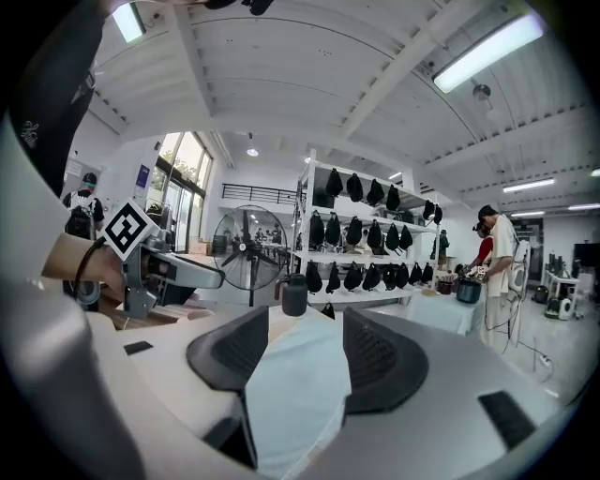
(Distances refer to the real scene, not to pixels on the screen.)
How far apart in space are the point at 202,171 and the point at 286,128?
207.35 inches

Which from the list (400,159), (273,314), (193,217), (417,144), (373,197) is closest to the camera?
(273,314)

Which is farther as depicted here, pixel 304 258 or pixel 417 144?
pixel 417 144

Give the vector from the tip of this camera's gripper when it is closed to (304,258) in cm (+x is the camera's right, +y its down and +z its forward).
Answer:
(1.6, 12.2, 105.4)

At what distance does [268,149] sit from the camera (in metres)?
4.959

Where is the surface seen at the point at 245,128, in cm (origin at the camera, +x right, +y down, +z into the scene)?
(-78.3, -146.4, 154.9)

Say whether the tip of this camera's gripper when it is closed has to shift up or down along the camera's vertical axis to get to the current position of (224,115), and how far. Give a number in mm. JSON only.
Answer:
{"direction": "up", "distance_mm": 1740}

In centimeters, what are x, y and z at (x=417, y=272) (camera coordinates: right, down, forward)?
(138.8, 42.7, 140.9)

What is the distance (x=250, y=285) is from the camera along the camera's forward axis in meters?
1.279

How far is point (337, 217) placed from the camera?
4.300 feet

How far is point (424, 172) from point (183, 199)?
271.47 inches

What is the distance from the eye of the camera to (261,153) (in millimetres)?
5224

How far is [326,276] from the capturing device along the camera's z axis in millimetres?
1263

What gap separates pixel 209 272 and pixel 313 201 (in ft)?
4.155

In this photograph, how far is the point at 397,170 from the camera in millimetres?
2272

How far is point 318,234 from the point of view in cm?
112.9

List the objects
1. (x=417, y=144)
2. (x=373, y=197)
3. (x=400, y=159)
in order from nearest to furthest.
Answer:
(x=373, y=197), (x=417, y=144), (x=400, y=159)

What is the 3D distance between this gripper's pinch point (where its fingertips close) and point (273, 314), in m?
0.698

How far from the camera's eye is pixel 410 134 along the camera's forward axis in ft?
5.281

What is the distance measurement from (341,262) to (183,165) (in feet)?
18.192

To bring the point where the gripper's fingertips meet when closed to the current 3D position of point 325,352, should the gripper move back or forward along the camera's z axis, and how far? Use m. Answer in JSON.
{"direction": "forward", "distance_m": 0.318}

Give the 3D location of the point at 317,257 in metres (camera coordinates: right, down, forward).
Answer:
(0.120, 0.170, 1.175)

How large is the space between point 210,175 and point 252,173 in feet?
6.377

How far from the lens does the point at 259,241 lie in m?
1.316

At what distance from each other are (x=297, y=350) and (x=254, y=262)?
0.995m

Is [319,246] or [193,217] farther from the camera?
[193,217]

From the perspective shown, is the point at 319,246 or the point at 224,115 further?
the point at 224,115
